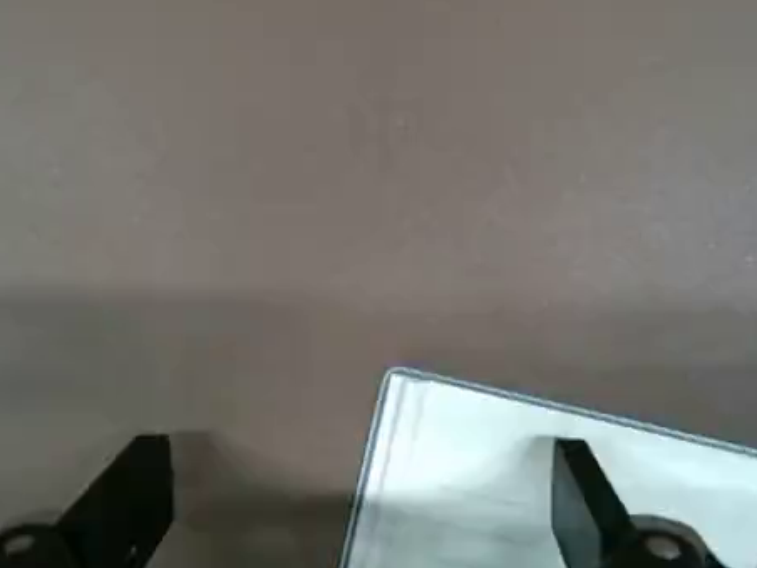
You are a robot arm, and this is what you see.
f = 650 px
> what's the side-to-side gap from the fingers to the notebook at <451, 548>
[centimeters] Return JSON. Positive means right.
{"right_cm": 2.0}
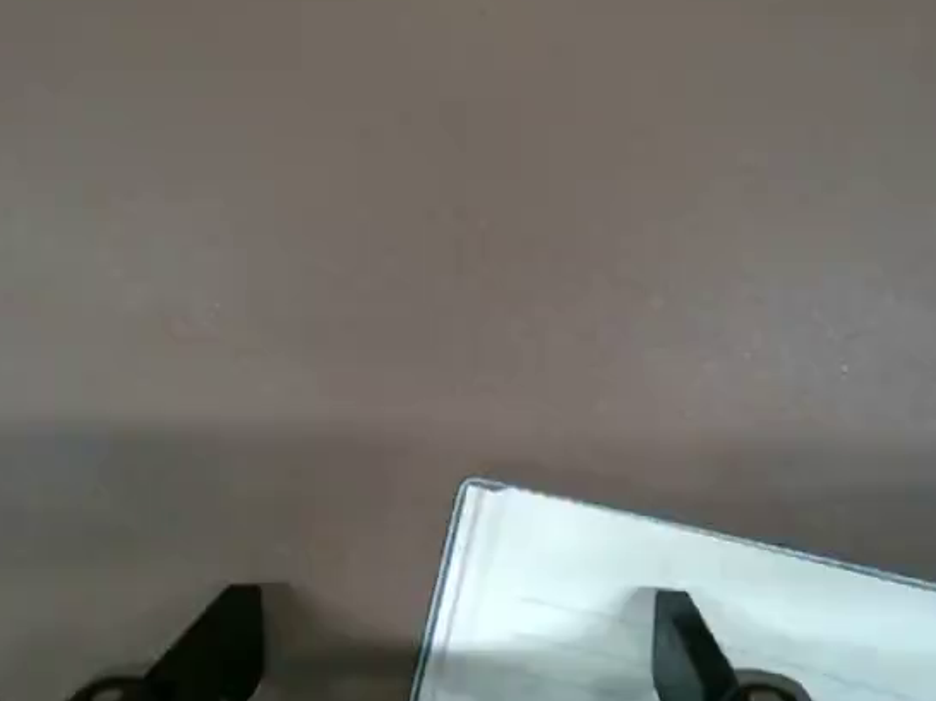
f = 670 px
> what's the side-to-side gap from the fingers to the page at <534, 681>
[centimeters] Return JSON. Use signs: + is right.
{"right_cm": 1.6}
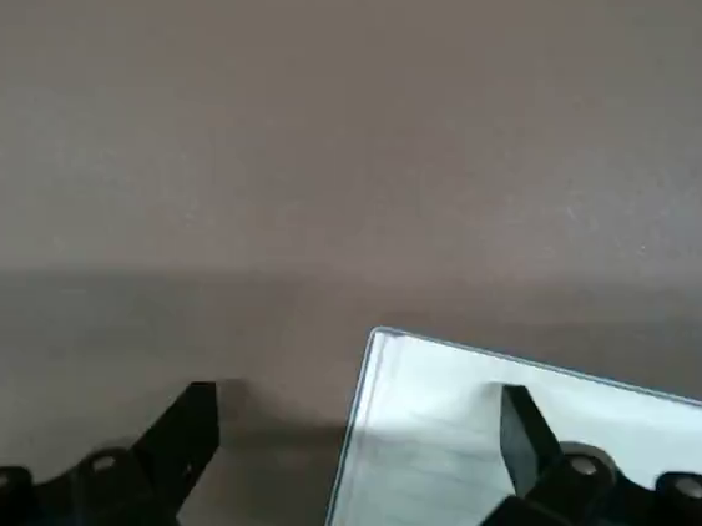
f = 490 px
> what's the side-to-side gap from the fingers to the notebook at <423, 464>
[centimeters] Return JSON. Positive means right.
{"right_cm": 1.9}
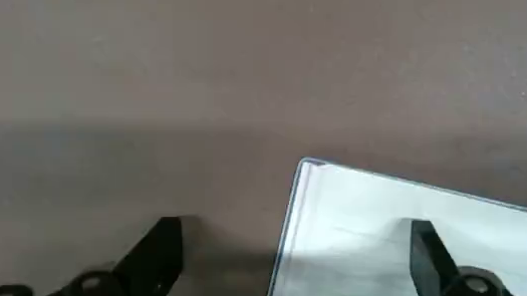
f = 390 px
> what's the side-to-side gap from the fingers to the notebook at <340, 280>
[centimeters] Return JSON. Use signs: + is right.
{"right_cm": 1.7}
